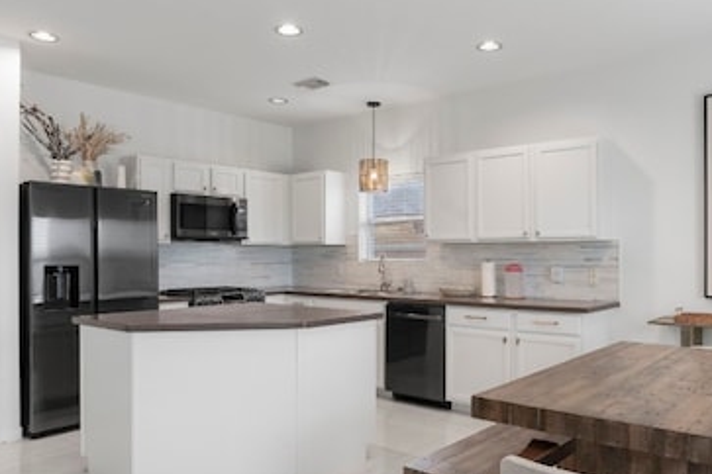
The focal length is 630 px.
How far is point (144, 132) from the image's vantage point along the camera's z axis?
5930mm

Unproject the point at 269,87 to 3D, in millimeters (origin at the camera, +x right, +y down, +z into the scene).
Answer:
(-722, -1287, 5538)

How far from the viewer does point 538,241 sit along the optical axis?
504 cm

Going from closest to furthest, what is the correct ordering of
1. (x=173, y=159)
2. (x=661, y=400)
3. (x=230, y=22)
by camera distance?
1. (x=661, y=400)
2. (x=230, y=22)
3. (x=173, y=159)

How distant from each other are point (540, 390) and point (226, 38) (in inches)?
128

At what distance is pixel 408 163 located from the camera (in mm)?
6080

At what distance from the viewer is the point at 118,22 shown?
410 cm

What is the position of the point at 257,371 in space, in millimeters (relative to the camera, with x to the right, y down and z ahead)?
(-511, 717, 3409)

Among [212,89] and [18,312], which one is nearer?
[18,312]

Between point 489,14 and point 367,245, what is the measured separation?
3.09 meters

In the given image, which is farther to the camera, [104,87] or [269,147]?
[269,147]

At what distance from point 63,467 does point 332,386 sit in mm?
1653

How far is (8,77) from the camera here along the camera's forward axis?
4.44m

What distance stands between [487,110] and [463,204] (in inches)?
35.3

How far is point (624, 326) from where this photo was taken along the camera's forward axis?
462 centimetres

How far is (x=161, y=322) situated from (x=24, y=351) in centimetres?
171

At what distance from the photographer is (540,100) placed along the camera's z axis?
5150 millimetres

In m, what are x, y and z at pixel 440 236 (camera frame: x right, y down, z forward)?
(0.75, -0.01, 5.44)

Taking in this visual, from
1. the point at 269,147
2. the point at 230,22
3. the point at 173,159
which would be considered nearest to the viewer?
the point at 230,22

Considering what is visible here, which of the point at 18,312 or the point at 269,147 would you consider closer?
the point at 18,312

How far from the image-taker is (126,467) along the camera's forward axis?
3.36 metres

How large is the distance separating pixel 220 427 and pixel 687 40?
12.7 ft

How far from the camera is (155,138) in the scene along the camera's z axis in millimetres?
6021
